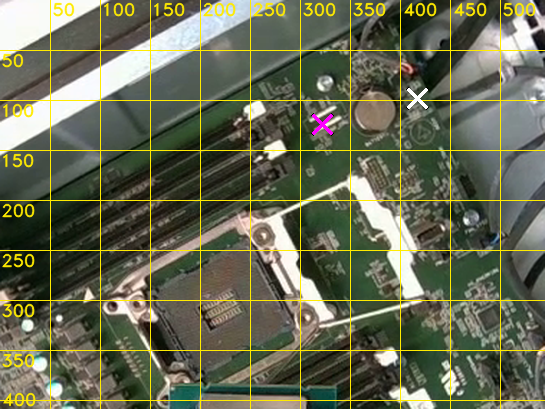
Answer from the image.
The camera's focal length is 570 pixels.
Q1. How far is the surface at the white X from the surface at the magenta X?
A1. 5.0cm

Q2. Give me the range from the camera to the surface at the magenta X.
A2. 29.5cm

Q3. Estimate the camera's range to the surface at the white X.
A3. 30.2cm

